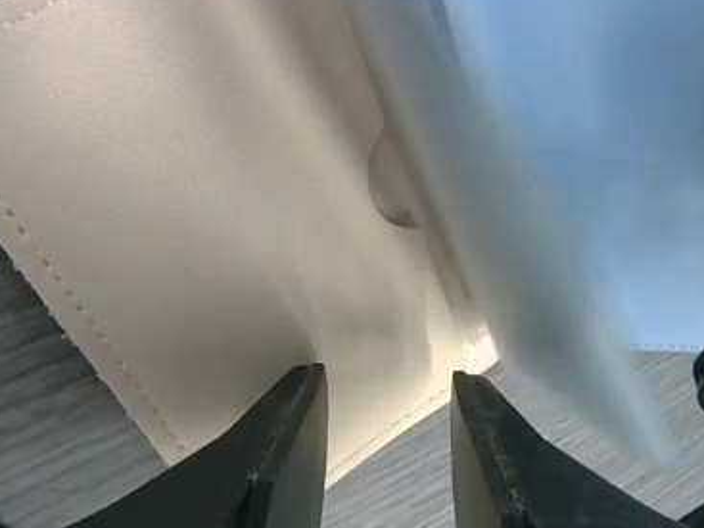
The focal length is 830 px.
What's the z-distance of point (681, 494) from the camera (meters)? Digits only.
Answer: 0.236
How far into the scene is point (45, 194), counting from the camera (meters)? Digits only.
Answer: 0.119
Compute the depth of point (520, 91) in camera coordinates. In meters, please. Digits only.
Answer: 0.146
